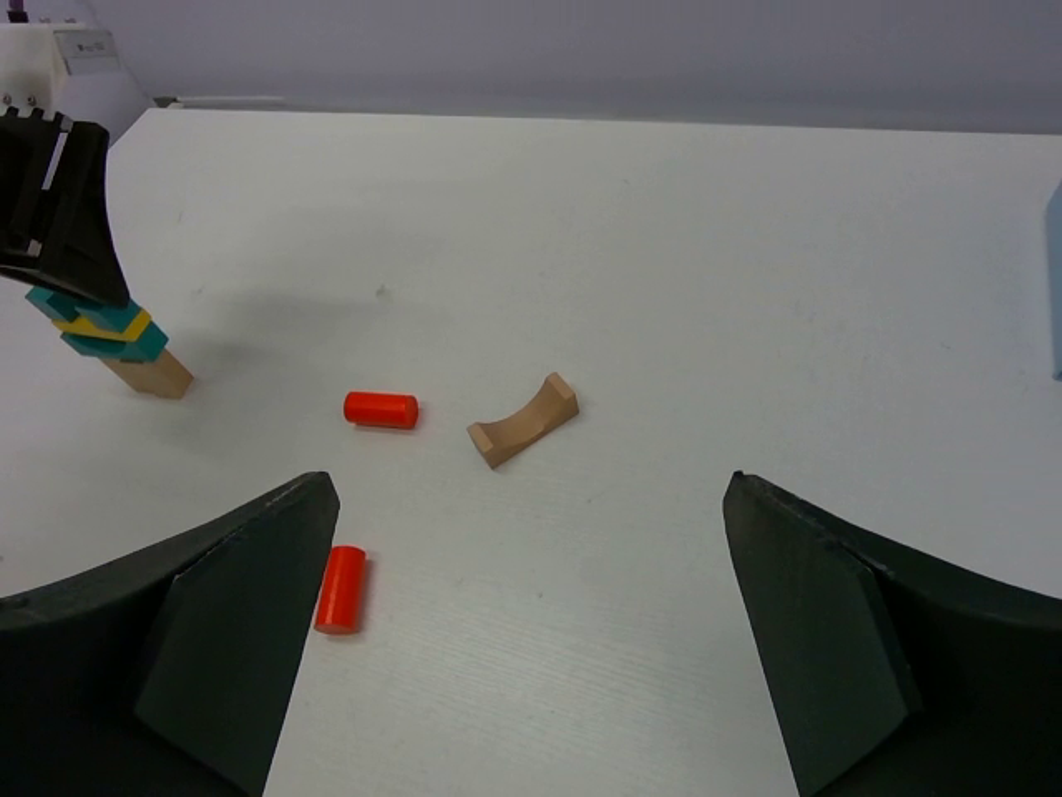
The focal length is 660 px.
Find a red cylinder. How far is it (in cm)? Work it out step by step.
Position in the image: (344, 573)
Edges: (334, 633), (351, 547)
Apparent size = sqrt((351 - 334)^2 + (633 - 547)^2) = 88 px
Actual size: about 5.2 cm
Depth = focal length * actual size / apparent size = 660 * 5.2 / 88 = 39.0 cm
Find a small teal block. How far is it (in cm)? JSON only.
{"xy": [145, 349], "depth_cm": 49.4}
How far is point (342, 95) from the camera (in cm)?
79.9
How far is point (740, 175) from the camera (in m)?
0.572
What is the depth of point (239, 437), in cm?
50.7
